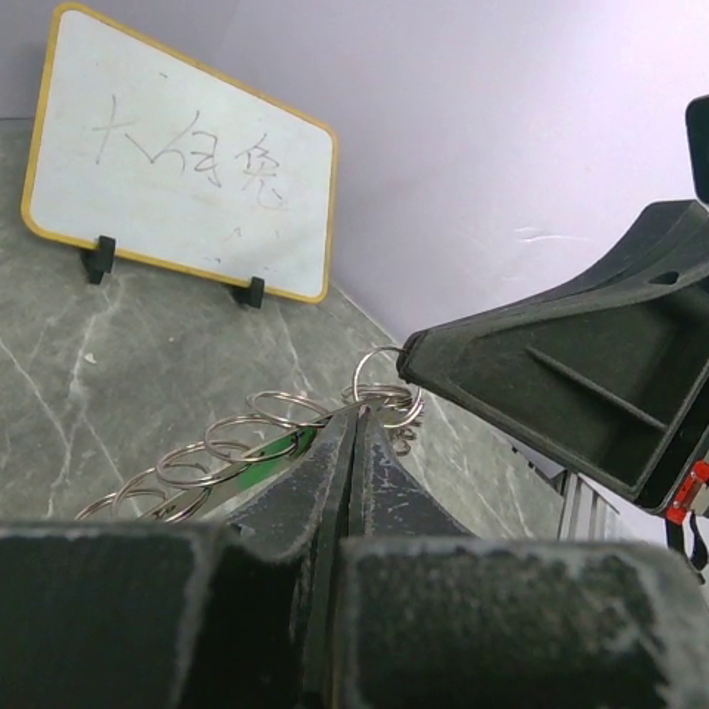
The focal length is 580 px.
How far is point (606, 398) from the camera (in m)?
0.171
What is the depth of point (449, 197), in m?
0.698
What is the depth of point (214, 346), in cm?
53.5
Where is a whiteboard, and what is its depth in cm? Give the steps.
Pixel: (158, 155)
Edges: (37, 115), (333, 187)
Apparent size = sqrt((333 - 37)^2 + (187 - 115)^2) = 305 px
Real size ≈ 29.5 cm
Distance from the camera = focal length * real size / apparent size = 580 * 29.5 / 305 = 56.1 cm
